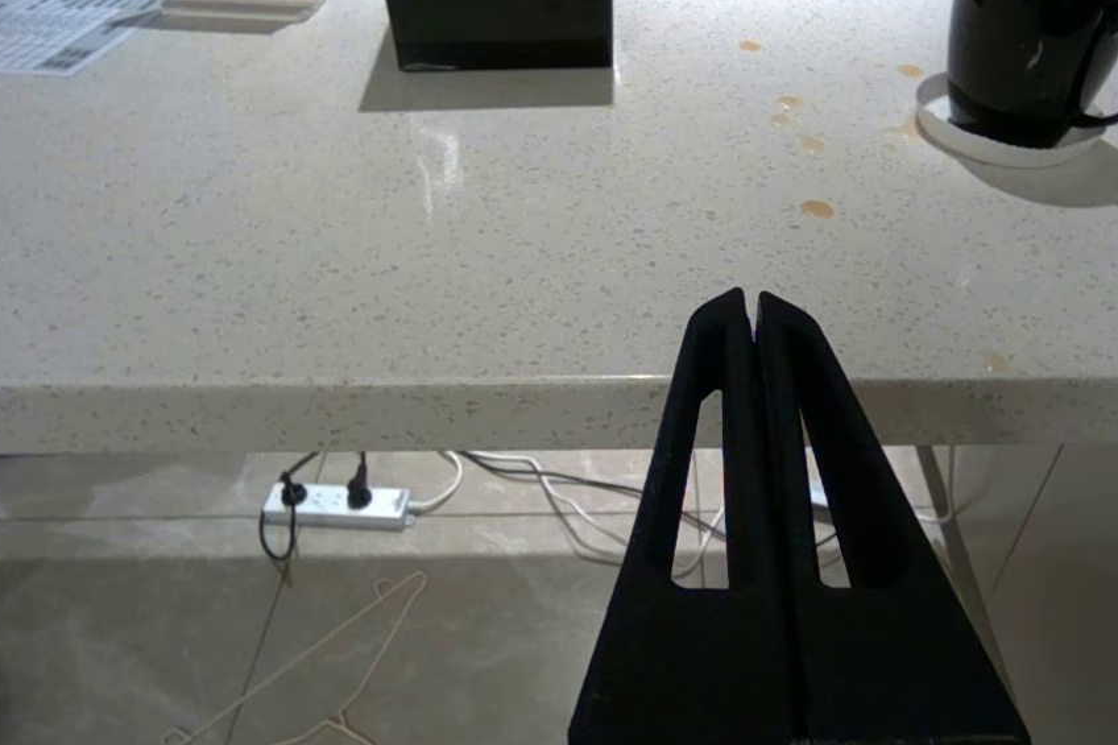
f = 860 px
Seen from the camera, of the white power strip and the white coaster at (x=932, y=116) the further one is the white power strip.
